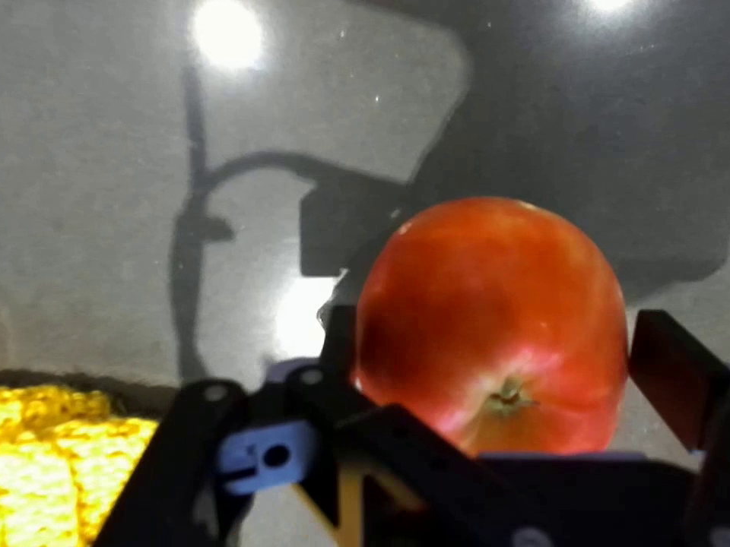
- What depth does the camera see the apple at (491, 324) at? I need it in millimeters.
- Around 132 millimeters
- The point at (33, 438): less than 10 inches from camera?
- Yes
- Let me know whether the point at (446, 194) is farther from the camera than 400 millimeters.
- No
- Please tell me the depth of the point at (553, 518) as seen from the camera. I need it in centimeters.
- Around 7.2 centimeters
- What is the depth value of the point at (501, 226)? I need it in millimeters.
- Around 146 millimeters
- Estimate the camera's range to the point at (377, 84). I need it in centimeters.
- Around 20.1 centimeters
